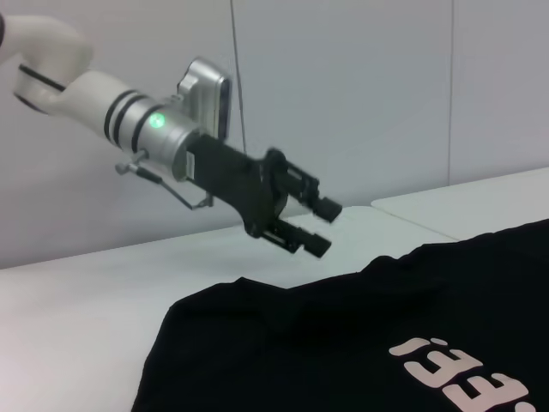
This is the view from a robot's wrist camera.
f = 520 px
Query: Is it the case that the point at column 535, row 77 lies farther from the camera than the point at column 90, row 347? (Y/N)
Result: Y.
Query: Is the point at column 214, row 56 less than 40 inches from the camera? (Y/N)
Result: Y.
Query: Quick one: depth of the point at column 51, row 15? Roughly is fine. Answer in a sentence.
Result: It's 27 inches away.
